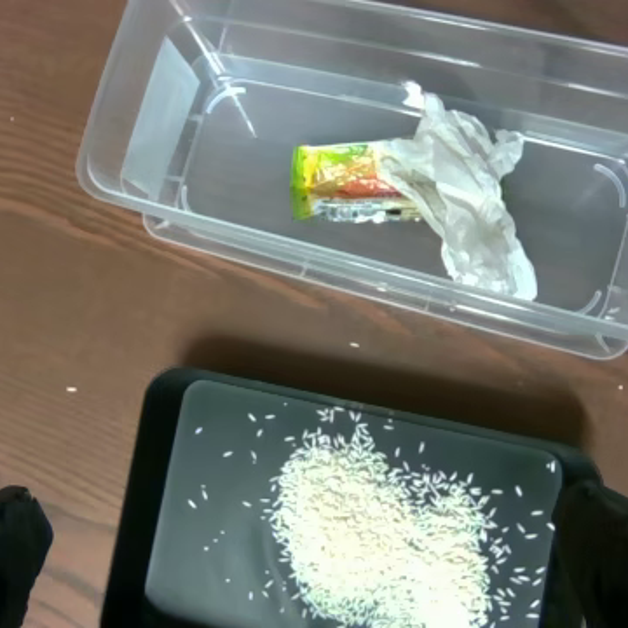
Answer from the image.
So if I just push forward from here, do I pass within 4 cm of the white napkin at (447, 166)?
Nope.
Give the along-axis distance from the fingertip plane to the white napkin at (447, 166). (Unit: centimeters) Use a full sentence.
Projected onto the approach axis, the distance from the fingertips to the white napkin at (447, 166) comes to 25.3 cm.
